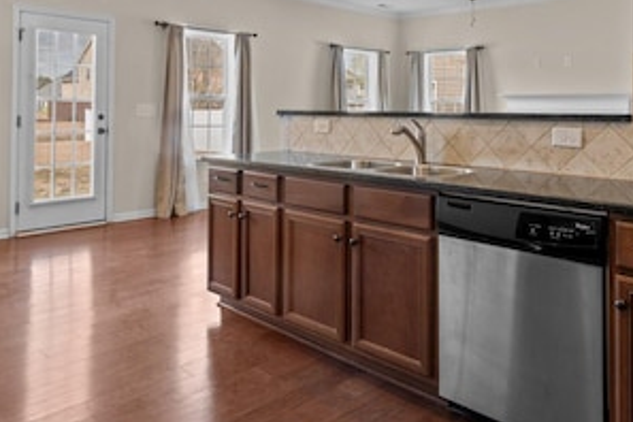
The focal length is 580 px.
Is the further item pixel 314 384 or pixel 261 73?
pixel 261 73

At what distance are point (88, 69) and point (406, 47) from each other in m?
5.30

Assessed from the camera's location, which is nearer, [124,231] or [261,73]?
[124,231]

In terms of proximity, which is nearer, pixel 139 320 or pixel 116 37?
pixel 139 320

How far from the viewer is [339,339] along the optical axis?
278 centimetres

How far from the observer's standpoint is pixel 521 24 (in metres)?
7.71

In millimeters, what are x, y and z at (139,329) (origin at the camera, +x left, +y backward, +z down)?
(943, -3283, 603)

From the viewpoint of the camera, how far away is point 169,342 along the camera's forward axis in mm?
3119

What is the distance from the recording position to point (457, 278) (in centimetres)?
225

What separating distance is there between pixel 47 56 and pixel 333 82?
3846 millimetres

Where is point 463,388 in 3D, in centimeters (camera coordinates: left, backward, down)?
(-56, -231, 65)

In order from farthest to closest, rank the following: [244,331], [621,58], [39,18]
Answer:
1. [621,58]
2. [39,18]
3. [244,331]

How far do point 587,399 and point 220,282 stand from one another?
2072 millimetres

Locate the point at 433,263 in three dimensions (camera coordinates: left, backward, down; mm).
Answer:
(-472, -2350, 191)

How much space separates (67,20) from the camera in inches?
210

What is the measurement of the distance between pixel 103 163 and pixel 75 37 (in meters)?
1.26

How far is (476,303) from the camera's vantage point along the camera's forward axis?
86.8 inches

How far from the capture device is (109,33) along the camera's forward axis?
5626 millimetres

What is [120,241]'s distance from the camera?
5.23 metres

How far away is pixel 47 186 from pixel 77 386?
3.41m

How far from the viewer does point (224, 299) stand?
3.50m

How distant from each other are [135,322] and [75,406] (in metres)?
0.88

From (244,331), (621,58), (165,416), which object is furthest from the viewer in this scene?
(621,58)
